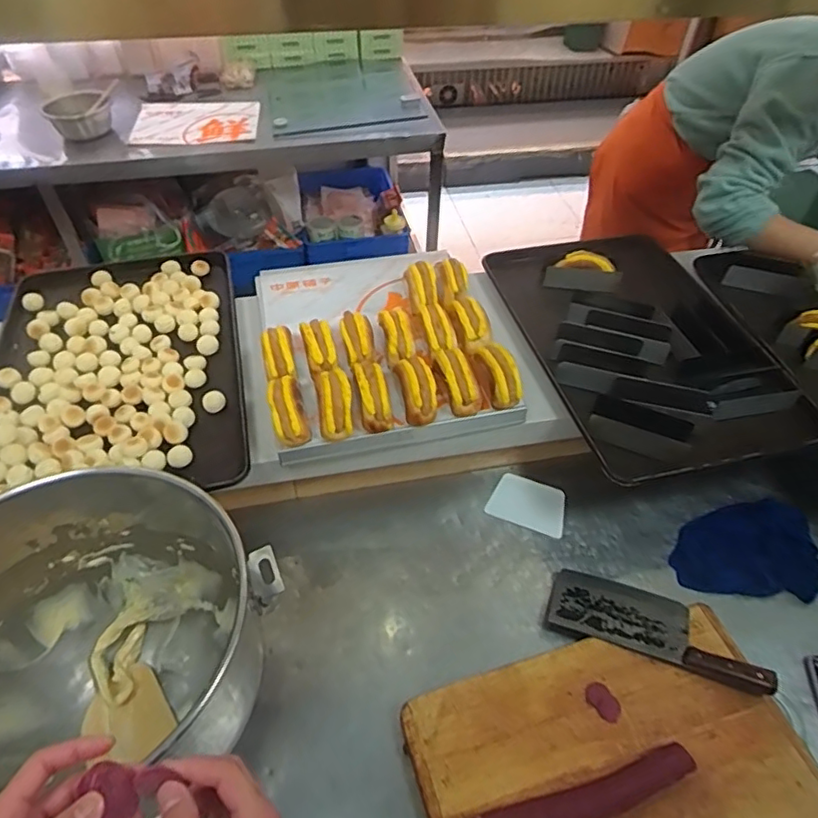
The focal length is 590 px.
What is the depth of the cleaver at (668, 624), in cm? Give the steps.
Endpoints: (547, 602), (776, 675)
Real span ≈ 35.0 cm
Apparent span = √((776 - 547)² + (675 - 602)²) = 240 px
Depth = focal length · real span / apparent span = 590 · 35.0 / 240 = 86.0 cm
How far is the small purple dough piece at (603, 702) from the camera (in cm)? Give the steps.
Endpoints: (587, 685), (619, 719)
Real span ≈ 6.2 cm
Apparent span = √((619 - 587)² + (719 - 685)²) = 47 px
Depth = focal length · real span / apparent span = 590 · 6.2 / 47 = 77.8 cm
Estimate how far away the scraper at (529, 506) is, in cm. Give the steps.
Endpoints: (491, 494), (564, 520)
Real span ≈ 13.3 cm
Apparent span = √((564 - 491)² + (520 - 494)²) = 77 px
Depth = focal length · real span / apparent span = 590 · 13.3 / 77 = 101.9 cm
